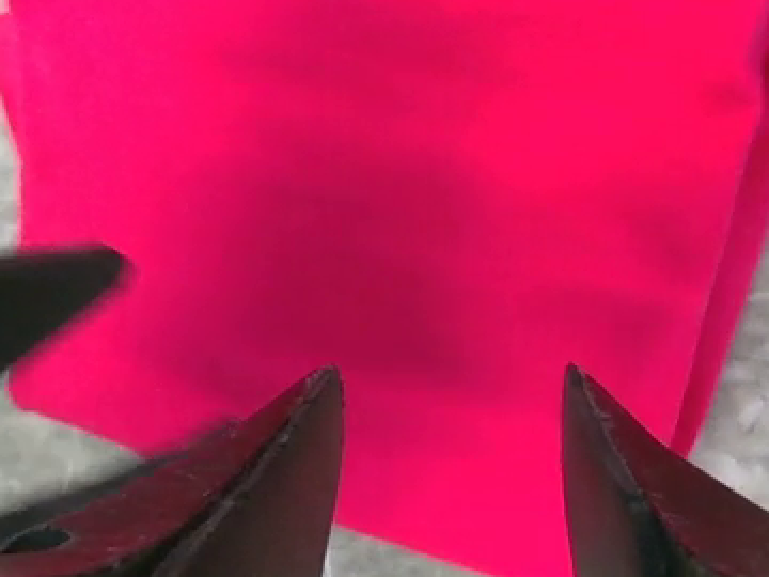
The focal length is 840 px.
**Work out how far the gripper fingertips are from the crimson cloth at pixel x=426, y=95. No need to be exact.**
Roughly 9 cm

